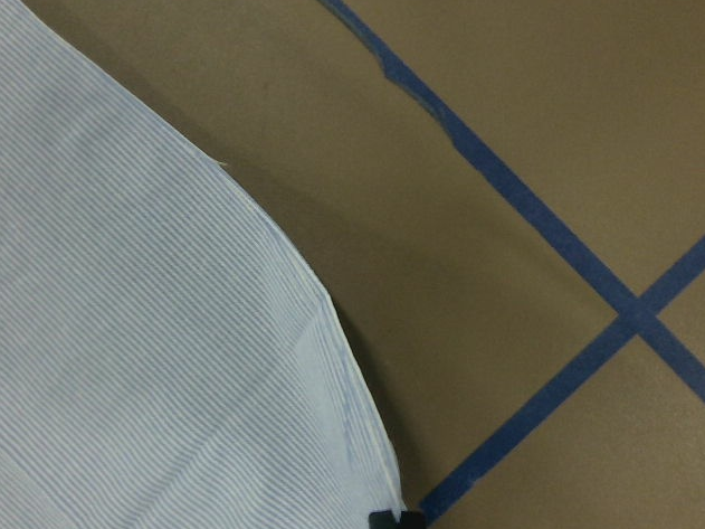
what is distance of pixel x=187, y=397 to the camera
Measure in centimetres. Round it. Approximately 21 centimetres.
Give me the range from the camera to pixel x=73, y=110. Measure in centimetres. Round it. That's 22 centimetres.
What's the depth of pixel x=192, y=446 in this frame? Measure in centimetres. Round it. About 21 centimetres from the camera.
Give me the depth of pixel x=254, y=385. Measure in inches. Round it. Looks like 8 inches.
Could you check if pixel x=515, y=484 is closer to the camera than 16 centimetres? nope
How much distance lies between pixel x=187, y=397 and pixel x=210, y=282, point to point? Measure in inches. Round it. roughly 2 inches
